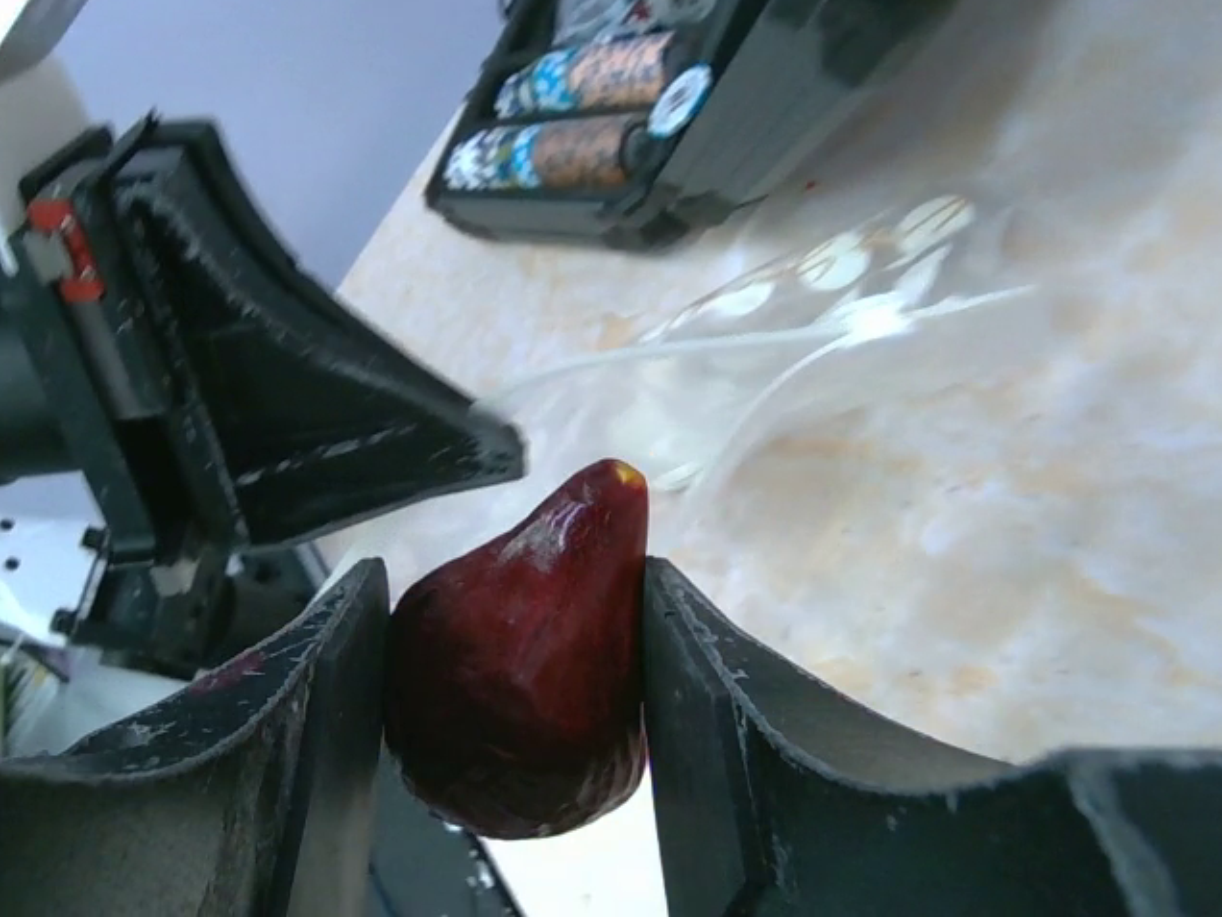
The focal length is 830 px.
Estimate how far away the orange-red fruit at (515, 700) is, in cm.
13.0
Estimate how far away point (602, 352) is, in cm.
46.3
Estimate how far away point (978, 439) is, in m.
0.325
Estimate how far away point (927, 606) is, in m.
0.315
